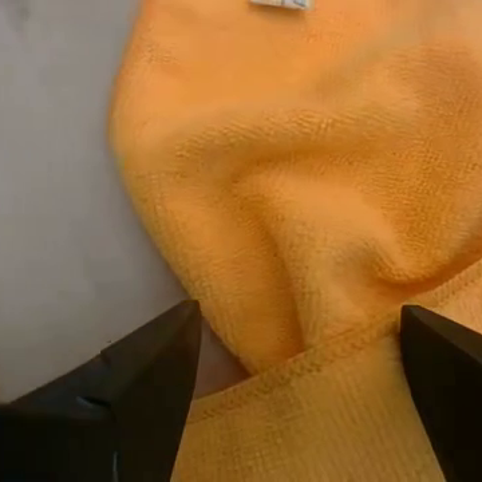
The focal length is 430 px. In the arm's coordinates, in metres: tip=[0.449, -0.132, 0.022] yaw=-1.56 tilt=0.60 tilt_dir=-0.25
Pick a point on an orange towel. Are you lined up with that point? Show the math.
Orange towel: pixel (288, 322)
Spot straight below the gripper: (295, 317)
Error right in the image ≈ -0.001 m
Error up in the image ≈ -0.001 m
Image right, in the arm's axes = (cos(yaw), sin(yaw)) = (cos(-1.56), sin(-1.56)) = (0.011, -1.000)
Image up, in the arm's axes = (-sin(yaw), cos(yaw)) = (1.000, 0.011)
Move = error right × image right + error up × image up = -0.001 × (0.011, -1.000) + (-0.001) × (1.000, 0.011) = (-0.001, 0.001) m
New position = tip + move = (0.449, -0.132) + (-0.001, 0.001) = (0.448, -0.131) m
Distance to move = √((-0.001)² + 0.001²) = 0.001 m
Lined up (within 0.02 m)? 0.001 < 0.02, so yes
